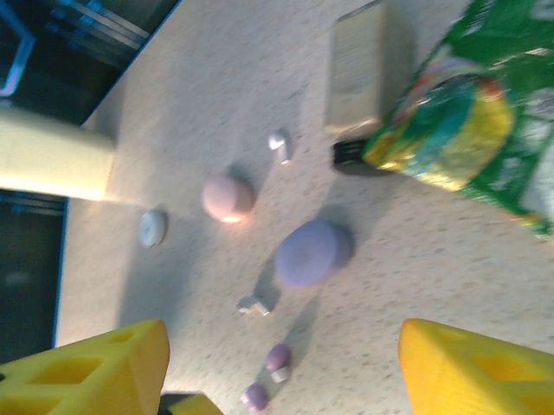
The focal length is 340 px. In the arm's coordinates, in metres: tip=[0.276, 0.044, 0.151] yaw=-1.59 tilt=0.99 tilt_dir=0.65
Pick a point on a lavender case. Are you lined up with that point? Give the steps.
Lavender case: pixel (313, 252)
Spot straight below the gripper: (454, 315)
Offset right in the picture ≈ -0.079 m
Offset up in the picture ≈ 0.041 m
Picture right, in the arm's axes = (cos(yaw), sin(yaw)) = (cos(-1.59), sin(-1.59)) = (-0.019, -1.000)
Picture up, in the arm's axes = (-sin(yaw), cos(yaw)) = (1.000, -0.019)
Move = offset right * picture right + offset up * picture up = -0.079 * (-0.019, -1.000) + 0.041 * (1.000, -0.019) = (0.043, 0.078) m
New position = tip + move = (0.276, 0.044) + (0.043, 0.078) = (0.319, 0.122) m
Length of the move = sqrt(0.043^2 + 0.078^2) = 0.089 m
Lined up (within 0.02 m)? 0.089 >= 0.02, so no
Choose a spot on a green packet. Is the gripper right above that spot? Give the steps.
Green packet: pixel (450, 130)
Spot straight below the gripper: (454, 315)
Offset right in the picture ≈ 0.021 m
Offset up in the picture ≈ 0.095 m
Picture right, in the arm's axes = (cos(yaw), sin(yaw)) = (cos(-1.59), sin(-1.59)) = (-0.019, -1.000)
Picture up, in the arm's axes = (-sin(yaw), cos(yaw)) = (1.000, -0.019)
Move = offset right * picture right + offset up * picture up = 0.021 * (-0.019, -1.000) + 0.095 * (1.000, -0.019) = (0.095, -0.023) m
New position = tip + move = (0.276, 0.044) + (0.095, -0.023) = (0.371, 0.021) m
Length of the move = sqrt(0.095^2 + (-0.023)^2) = 0.098 m
Lined up (within 0.02 m)? 0.098 >= 0.02, so no
